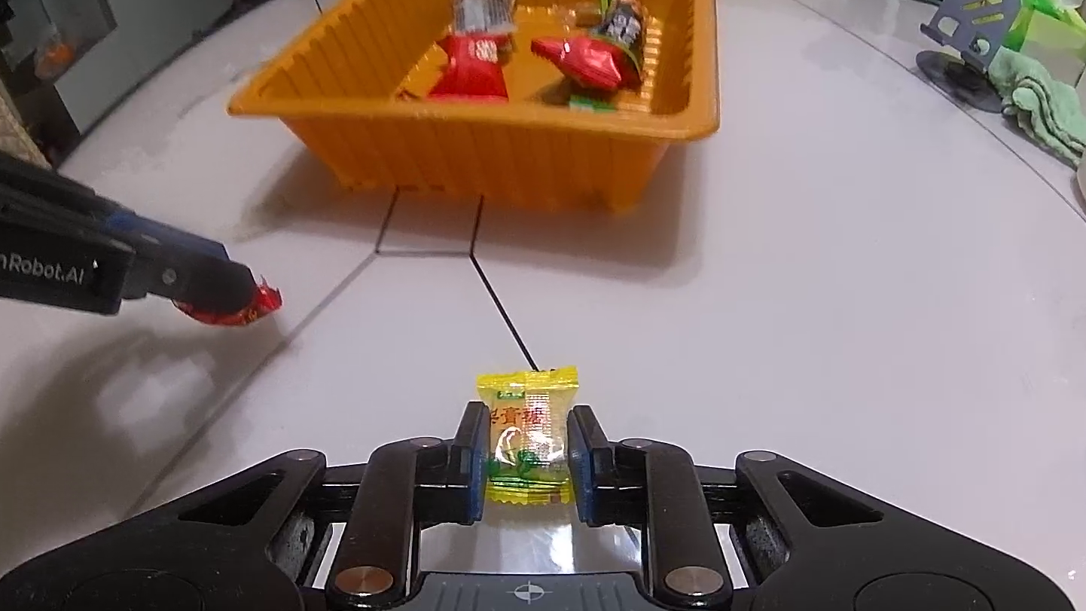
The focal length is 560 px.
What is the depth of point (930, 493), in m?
0.158
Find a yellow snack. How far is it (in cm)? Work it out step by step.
Position in the image: (531, 402)
Endpoints: (526, 371), (538, 504)
Size in pixels = sqrt((538 - 526)**2 + (504 - 371)**2) = 134 px
True size ~ 3.7 cm
Distance from the camera = focal length * true size / size in pixels = 560 * 3.7 / 134 = 15.5 cm
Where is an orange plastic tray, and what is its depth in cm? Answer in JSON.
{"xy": [527, 168], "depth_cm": 23.7}
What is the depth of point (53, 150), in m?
1.518
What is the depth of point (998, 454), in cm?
16.1
